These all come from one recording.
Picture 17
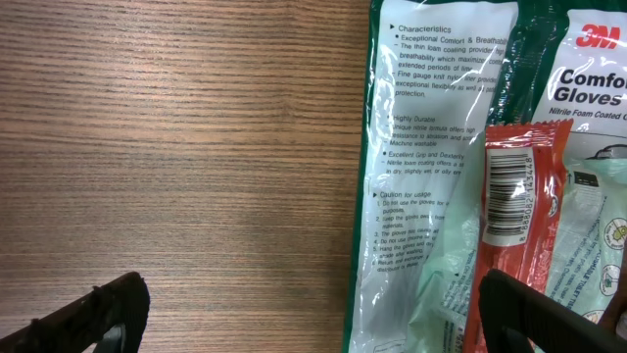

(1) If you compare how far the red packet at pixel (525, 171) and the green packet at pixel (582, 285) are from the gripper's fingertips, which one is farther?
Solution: the green packet
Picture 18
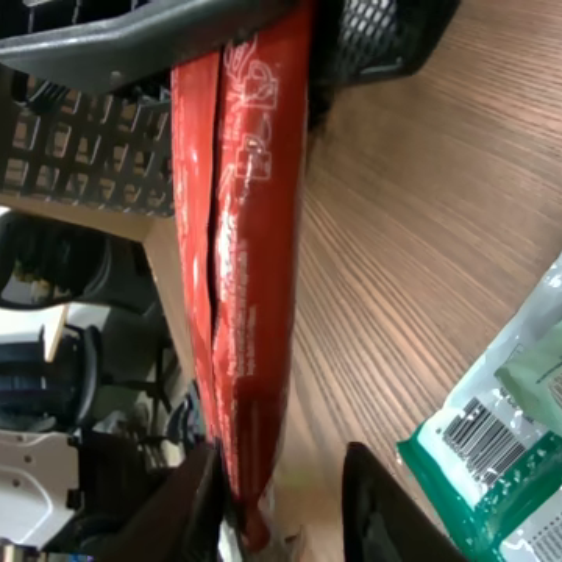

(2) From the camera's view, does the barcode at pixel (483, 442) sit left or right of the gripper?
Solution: right
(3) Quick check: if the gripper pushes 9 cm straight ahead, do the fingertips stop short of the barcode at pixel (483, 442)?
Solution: yes
